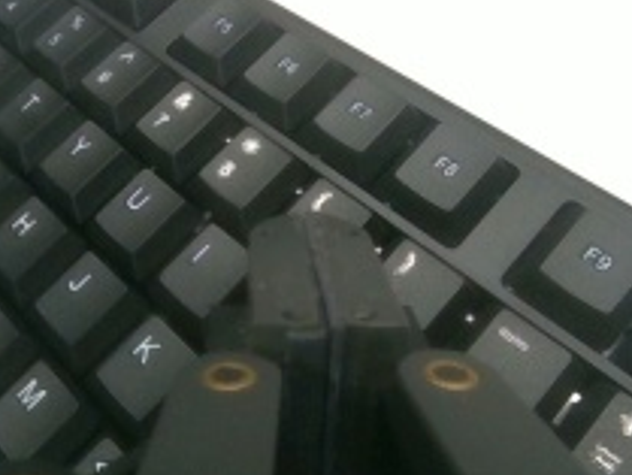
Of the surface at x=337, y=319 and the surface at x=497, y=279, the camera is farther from the surface at x=497, y=279.
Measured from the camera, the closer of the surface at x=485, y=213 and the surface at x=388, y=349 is the surface at x=388, y=349.
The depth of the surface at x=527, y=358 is 4.0 in.
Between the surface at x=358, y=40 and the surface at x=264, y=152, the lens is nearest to the surface at x=264, y=152.
